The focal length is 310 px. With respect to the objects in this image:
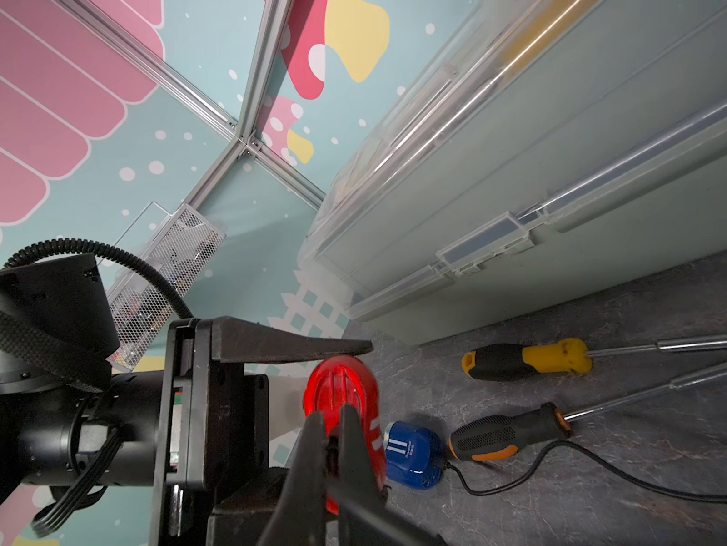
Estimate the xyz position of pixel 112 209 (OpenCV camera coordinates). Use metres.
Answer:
(-0.503, -0.118, 0.550)

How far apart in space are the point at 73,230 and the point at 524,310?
29.23 inches

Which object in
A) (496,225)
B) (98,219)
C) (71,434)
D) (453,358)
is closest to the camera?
(71,434)

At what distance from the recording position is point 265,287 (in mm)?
681

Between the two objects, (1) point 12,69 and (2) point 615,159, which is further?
(1) point 12,69

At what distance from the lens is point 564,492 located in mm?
245

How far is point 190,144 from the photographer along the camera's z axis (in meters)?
0.645

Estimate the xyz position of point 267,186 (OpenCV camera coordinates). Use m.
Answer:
(-0.238, -0.198, 0.721)

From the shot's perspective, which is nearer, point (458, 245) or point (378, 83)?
point (458, 245)

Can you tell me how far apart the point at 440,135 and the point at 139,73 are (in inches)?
29.15

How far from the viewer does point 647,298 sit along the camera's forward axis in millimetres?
273

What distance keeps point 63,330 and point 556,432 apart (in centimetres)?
33.2

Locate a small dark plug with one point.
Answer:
(331, 447)

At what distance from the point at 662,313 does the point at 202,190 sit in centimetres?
70.6

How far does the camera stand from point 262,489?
154mm

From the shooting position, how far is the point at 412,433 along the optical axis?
1.106 feet

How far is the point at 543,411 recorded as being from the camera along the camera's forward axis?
26.2 centimetres

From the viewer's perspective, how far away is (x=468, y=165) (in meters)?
0.253
